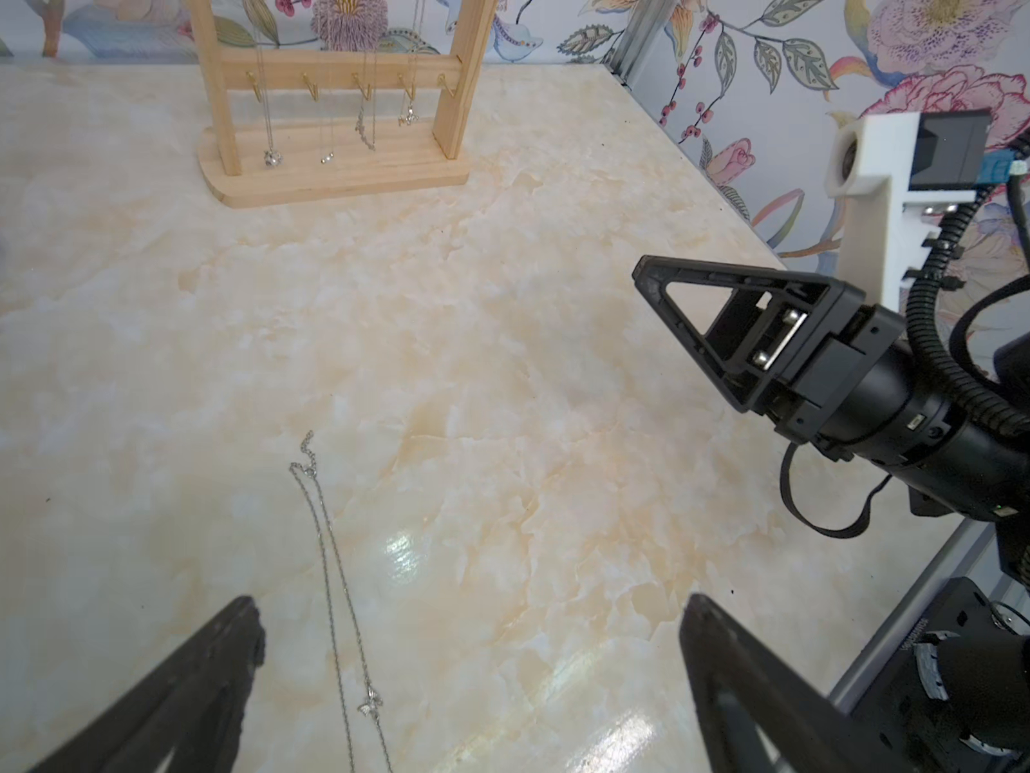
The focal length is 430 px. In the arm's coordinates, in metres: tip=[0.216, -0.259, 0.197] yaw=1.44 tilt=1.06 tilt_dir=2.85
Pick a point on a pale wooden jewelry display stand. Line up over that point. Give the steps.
Pale wooden jewelry display stand: at (417, 156)
Spot straight below the gripper: (387, 652)
Error right in the image ≈ -0.015 m (as if seen from straight overhead; perspective puts the point's pixel right of the landing spot)
Error up in the image ≈ 0.403 m
Image right, in the arm's axes = (cos(yaw), sin(yaw)) = (cos(1.44), sin(1.44)) = (0.130, 0.991)
Image up, in the arm's axes = (-sin(yaw), cos(yaw)) = (-0.991, 0.130)
Move = error right × image right + error up × image up = -0.015 × (0.130, 0.991) + 0.403 × (-0.991, 0.130) = (-0.401, 0.038) m
Goal = tip + move = (0.216, -0.259) + (-0.401, 0.038) = (-0.185, -0.221) m
Length of the move = √((-0.401)² + 0.038²) = 0.403 m
Lined up already (within 0.02 m)? 0.403 ≥ 0.02, so no
